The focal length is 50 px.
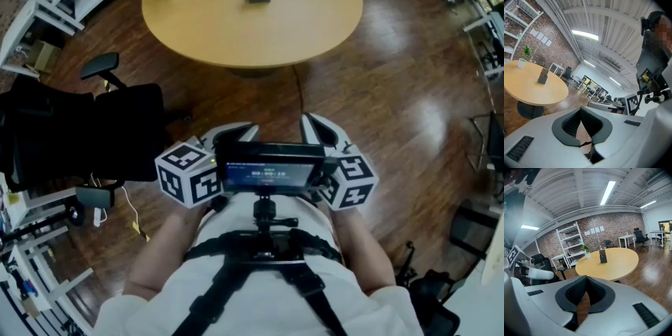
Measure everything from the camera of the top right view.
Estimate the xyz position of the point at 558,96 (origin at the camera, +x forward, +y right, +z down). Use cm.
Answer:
(47.6, -31.6, 13.8)

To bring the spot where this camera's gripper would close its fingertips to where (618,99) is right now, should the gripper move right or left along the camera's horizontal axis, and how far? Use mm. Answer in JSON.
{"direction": "right", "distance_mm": 131}

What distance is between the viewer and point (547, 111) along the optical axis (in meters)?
0.783

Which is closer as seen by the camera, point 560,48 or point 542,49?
point 542,49

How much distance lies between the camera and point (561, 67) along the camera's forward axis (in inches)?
108.48

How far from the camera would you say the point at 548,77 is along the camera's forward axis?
24.96 inches

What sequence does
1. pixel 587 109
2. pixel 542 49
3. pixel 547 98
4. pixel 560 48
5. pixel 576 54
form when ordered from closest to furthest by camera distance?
pixel 587 109
pixel 547 98
pixel 542 49
pixel 560 48
pixel 576 54

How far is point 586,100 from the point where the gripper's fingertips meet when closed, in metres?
3.097

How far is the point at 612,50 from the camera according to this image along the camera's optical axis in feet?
6.724

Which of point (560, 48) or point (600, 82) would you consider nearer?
point (560, 48)

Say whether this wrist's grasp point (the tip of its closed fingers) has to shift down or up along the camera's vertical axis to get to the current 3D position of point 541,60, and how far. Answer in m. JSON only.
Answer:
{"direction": "up", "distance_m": 1.157}

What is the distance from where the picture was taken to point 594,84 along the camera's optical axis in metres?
4.878

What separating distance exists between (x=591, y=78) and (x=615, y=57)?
3047mm

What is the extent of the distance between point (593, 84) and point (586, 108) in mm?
4821

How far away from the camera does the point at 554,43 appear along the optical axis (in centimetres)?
173.6

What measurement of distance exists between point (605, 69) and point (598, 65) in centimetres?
66.6

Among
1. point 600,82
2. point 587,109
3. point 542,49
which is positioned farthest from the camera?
point 600,82

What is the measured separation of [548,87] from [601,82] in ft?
15.618

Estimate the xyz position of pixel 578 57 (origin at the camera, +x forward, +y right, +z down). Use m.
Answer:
(4.513, -0.879, -2.655)

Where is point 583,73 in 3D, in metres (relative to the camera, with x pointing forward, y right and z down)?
(4.918, -0.470, -1.052)

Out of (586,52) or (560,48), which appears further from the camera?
(586,52)

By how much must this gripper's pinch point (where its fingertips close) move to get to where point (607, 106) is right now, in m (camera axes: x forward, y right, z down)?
(0.040, 0.072, 0.019)

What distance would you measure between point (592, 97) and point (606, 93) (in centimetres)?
152.9

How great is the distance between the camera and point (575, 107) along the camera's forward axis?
65.79 inches

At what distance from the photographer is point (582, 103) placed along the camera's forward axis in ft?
7.593

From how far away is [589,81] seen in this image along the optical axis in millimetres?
4851

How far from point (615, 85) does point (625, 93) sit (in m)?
1.501
